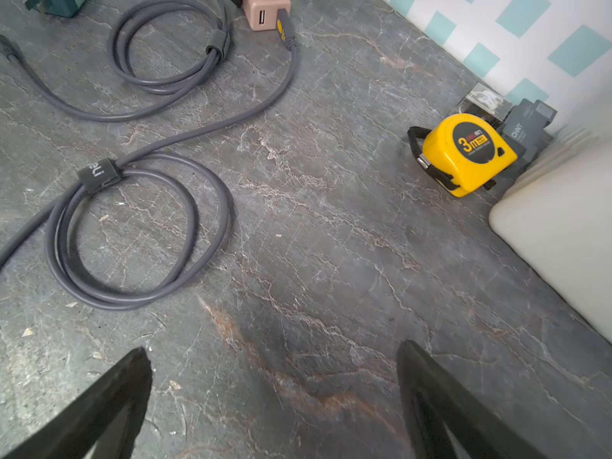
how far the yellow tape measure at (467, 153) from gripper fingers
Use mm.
201 mm
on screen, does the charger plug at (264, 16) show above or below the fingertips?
above
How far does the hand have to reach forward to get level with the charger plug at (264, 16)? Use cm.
25.4 cm
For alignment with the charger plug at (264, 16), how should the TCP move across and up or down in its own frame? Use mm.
7 mm to the left, 145 mm up
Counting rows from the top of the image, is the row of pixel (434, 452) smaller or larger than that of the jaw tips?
larger
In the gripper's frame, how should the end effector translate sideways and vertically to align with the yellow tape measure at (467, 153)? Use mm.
146 mm to the right, 45 mm up
